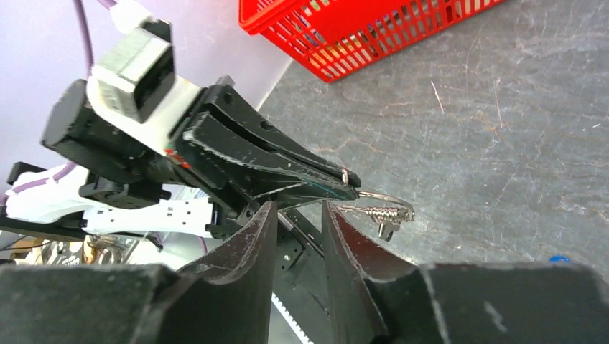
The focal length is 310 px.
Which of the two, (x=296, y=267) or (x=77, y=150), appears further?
(x=296, y=267)

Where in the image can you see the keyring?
(392, 198)

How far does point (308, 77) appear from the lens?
0.71 m

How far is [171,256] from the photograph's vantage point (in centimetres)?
76.7

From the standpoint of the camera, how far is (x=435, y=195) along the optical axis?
47.5cm

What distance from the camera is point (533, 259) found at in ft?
1.26

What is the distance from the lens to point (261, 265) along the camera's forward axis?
9.3 cm

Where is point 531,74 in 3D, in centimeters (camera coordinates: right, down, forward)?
(33.8, -14.6, 45.4)

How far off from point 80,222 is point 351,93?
521 mm

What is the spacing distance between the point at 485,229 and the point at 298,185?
0.33 metres

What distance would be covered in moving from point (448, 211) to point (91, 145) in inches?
17.52

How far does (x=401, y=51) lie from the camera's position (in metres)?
0.59

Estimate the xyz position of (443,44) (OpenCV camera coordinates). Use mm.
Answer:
(250, -230, 548)

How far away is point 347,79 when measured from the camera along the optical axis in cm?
64.3

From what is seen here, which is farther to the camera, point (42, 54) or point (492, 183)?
point (42, 54)

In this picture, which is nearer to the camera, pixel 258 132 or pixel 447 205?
pixel 258 132

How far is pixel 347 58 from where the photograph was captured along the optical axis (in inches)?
23.56

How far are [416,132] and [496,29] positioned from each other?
21.2 cm
